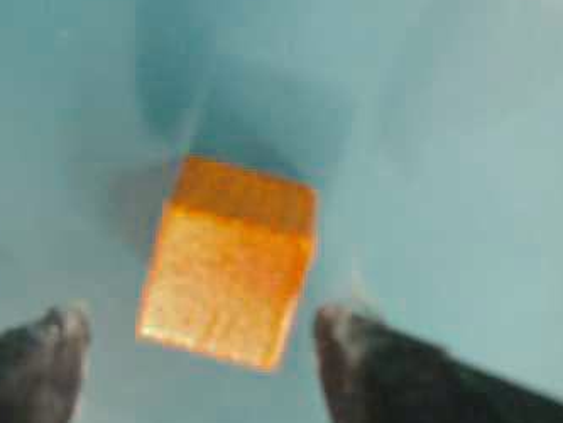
Tell me how far into the scene the small orange block sits, measured from the camera. [mm] Return JSON.
=> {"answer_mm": 180}
Please work out how wide the small orange block is. [mm] Return JSON.
=> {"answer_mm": 25}
